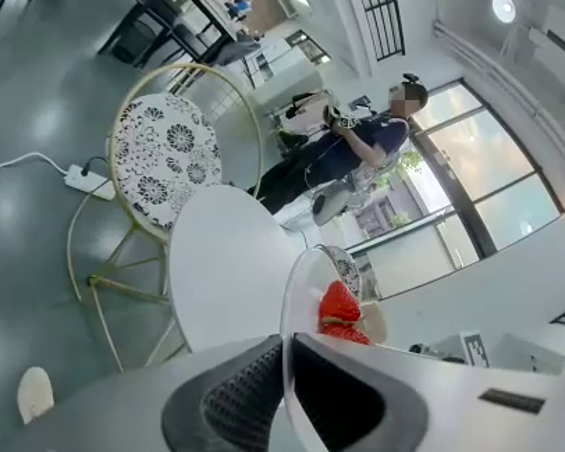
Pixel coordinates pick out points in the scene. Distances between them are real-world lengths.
Distance, pixel [473, 196] to pixel [189, 321]? Tell me briefly. 4.42 metres
Distance, pixel [476, 234] to pixel [302, 88]? Tell me briefly. 4.55 metres
Distance, pixel [189, 156] to pixel [429, 125]? Tell me briefly. 4.75 metres
Farther one, pixel [189, 156] or pixel [189, 321]? Tell me briefly. The more distant is pixel [189, 156].
